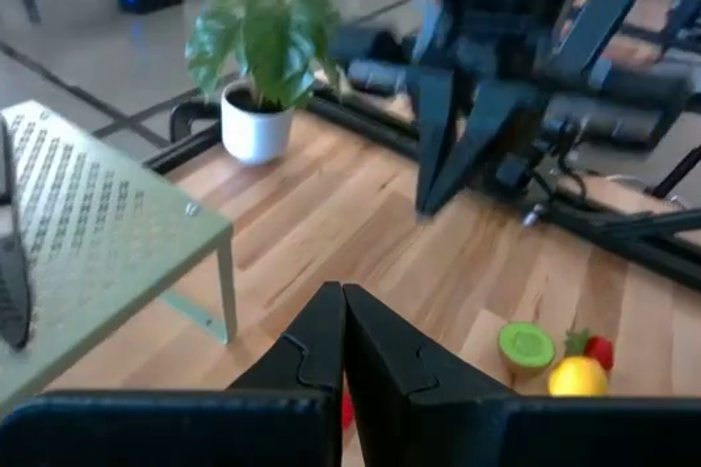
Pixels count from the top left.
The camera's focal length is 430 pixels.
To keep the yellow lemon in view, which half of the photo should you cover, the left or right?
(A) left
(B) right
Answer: A
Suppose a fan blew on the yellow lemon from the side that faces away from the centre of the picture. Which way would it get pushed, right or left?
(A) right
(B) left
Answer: B
